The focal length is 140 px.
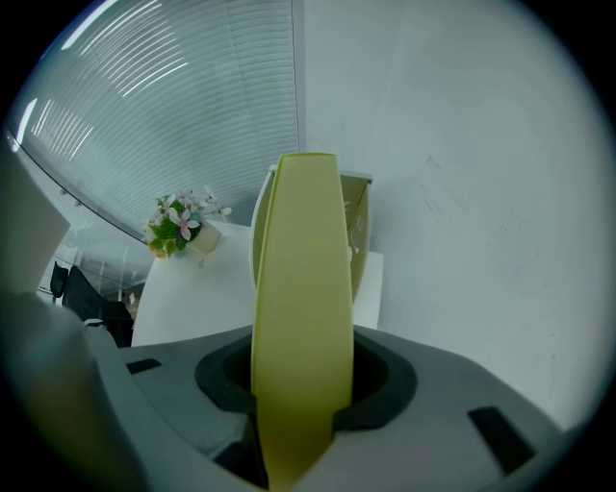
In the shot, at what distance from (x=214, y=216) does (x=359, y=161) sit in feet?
1.99

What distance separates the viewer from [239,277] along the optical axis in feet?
1.27

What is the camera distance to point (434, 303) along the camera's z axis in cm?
36.9

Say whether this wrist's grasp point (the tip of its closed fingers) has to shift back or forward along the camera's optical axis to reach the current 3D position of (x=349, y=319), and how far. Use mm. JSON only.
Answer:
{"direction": "back", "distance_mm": 33}

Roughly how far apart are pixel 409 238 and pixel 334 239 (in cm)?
48.6

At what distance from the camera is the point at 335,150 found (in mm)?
537

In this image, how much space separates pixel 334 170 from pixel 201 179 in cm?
71.3

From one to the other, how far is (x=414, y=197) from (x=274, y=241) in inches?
18.61

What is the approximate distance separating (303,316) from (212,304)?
415mm

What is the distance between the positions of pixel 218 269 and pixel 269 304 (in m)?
0.41

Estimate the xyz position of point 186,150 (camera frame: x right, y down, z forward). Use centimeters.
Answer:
(-48.0, -37.6, 40.5)

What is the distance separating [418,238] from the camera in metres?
0.40

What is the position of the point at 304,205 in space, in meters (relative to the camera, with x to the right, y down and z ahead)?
(-0.003, -0.027, 0.094)

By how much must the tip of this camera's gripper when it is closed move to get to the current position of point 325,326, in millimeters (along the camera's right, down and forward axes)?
(16, -10, -34)

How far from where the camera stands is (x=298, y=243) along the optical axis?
88 mm

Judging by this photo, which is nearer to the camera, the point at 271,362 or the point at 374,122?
the point at 271,362

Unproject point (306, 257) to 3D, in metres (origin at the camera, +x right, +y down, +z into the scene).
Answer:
(-0.001, 0.006, 0.085)

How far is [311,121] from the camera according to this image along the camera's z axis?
0.43 metres

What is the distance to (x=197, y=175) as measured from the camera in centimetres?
51.7

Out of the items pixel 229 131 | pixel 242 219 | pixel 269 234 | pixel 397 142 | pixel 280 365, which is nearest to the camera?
pixel 280 365

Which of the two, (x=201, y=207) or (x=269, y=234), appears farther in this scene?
(x=201, y=207)

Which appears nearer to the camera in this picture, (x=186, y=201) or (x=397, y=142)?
(x=186, y=201)

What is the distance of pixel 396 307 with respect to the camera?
58.9 centimetres

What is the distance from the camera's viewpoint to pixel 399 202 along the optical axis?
1.451 feet

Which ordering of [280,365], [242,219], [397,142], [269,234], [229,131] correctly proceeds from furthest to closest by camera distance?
1. [242,219]
2. [229,131]
3. [397,142]
4. [269,234]
5. [280,365]

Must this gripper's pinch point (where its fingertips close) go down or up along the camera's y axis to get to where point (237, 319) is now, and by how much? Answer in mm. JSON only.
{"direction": "down", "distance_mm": 144}

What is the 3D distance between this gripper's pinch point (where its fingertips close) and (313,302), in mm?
38
